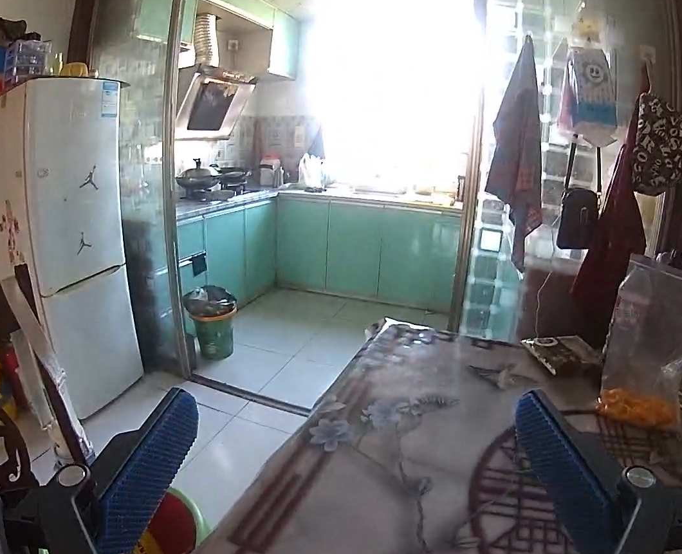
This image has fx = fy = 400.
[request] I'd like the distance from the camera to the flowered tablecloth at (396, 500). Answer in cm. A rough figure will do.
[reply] 40 centimeters.
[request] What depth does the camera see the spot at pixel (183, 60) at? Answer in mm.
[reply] 2168 millimeters.
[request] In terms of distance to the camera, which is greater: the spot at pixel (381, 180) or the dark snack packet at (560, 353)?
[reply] The spot at pixel (381, 180).
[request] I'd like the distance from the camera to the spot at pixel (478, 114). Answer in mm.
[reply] 1107 millimeters.
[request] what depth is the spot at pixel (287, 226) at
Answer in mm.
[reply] 3023 millimeters.
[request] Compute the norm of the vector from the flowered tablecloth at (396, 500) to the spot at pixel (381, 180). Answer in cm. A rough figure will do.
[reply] 296 centimeters.
